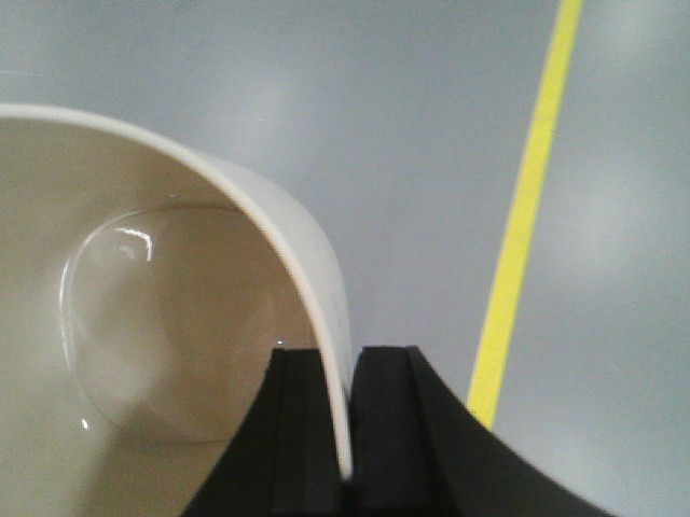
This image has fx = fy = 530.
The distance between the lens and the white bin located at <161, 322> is 0.194 metres.
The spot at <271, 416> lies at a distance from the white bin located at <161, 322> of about 0.118 metres.
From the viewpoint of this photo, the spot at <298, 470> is 0.078 metres away.
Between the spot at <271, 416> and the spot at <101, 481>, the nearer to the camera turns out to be the spot at <271, 416>.
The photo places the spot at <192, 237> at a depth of 0.186 metres.
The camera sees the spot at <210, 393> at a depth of 0.191 metres.
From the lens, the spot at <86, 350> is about 0.187 metres away.
